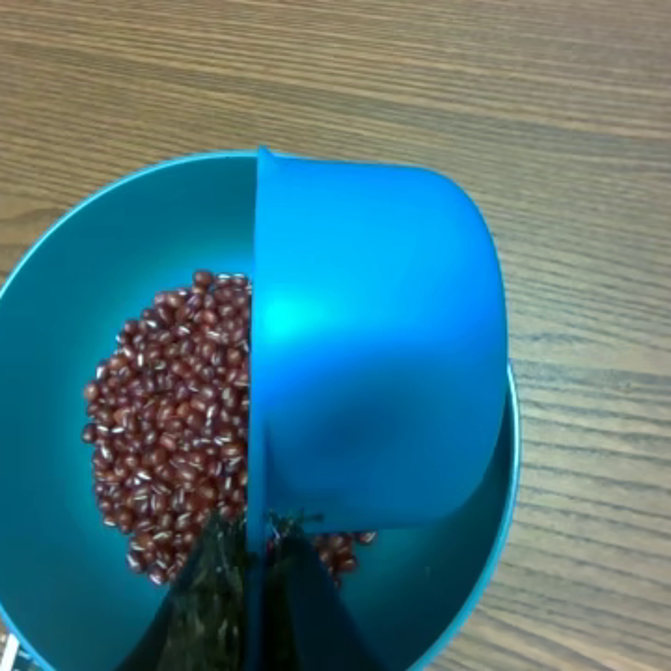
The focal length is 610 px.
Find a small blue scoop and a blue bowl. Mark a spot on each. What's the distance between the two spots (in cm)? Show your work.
Small blue scoop: pixel (379, 297), depth ~ 10.1 cm
Blue bowl: pixel (164, 224), depth ~ 21.0 cm
Difference across the image ~ 6.3 cm
Depth difference = 21.0 - 10.1 = 10.9 cm
Distance = sqrt(difference across the image**2 + depth difference**2) = sqrt(6.3**2 + 10.9**2) = 12.6 cm
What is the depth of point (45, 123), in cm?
32.9
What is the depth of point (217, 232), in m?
0.218
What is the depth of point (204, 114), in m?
0.313
